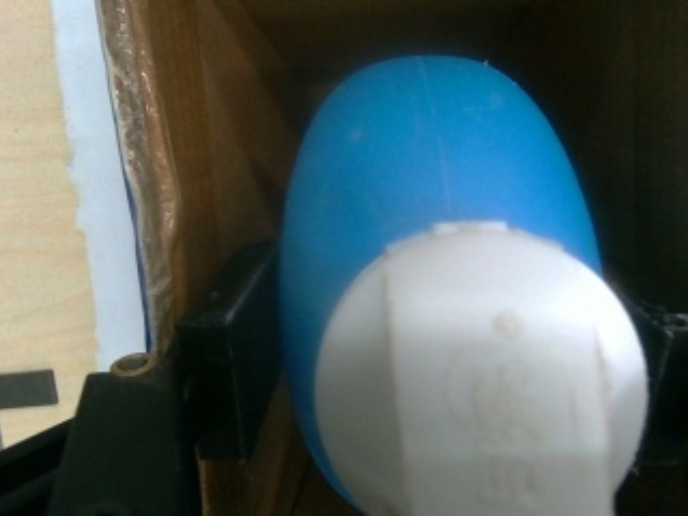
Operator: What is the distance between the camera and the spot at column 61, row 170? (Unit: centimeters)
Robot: Around 27.0 centimeters
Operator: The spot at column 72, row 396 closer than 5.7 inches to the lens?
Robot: No
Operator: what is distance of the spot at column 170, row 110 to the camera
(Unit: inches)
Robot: Around 3.4 inches
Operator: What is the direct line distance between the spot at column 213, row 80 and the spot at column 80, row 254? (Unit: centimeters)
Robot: Around 20.9 centimeters
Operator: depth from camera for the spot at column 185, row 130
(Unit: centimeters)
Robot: Around 9.2 centimeters
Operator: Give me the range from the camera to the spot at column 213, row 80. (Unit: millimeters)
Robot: Around 107 millimeters
